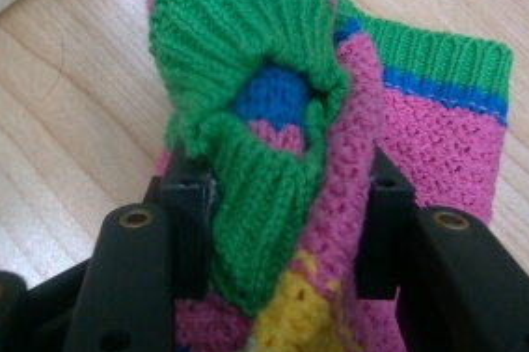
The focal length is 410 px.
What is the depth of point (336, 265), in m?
0.071
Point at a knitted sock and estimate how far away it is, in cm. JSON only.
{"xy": [263, 49], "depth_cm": 8.1}
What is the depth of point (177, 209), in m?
0.076
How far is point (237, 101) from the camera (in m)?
0.082
